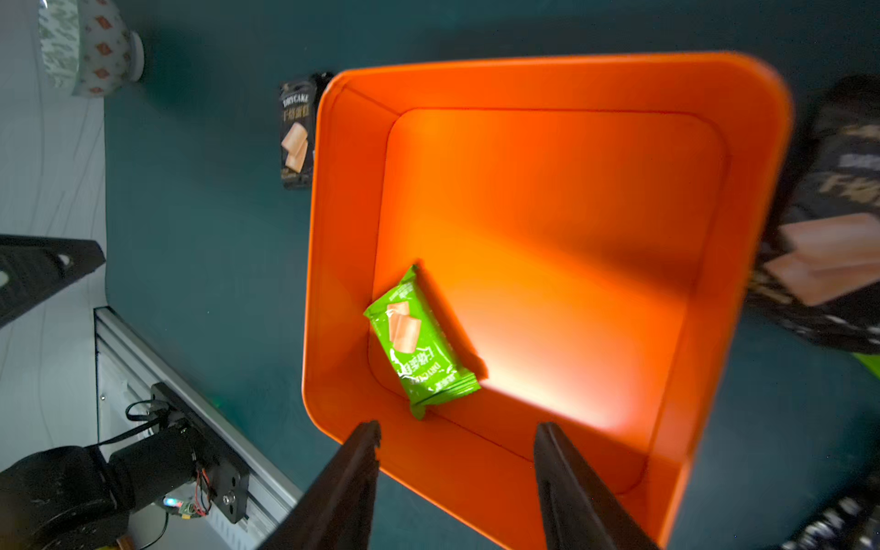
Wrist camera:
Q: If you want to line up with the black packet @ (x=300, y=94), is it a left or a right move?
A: left
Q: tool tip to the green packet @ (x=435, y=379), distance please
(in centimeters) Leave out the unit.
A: 9.8
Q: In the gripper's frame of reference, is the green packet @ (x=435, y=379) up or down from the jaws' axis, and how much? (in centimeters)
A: down 5.4
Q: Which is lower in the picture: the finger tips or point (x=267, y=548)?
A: point (x=267, y=548)
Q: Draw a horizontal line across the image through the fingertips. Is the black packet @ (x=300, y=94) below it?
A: no
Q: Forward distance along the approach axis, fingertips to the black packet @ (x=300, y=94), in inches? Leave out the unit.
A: 7.5
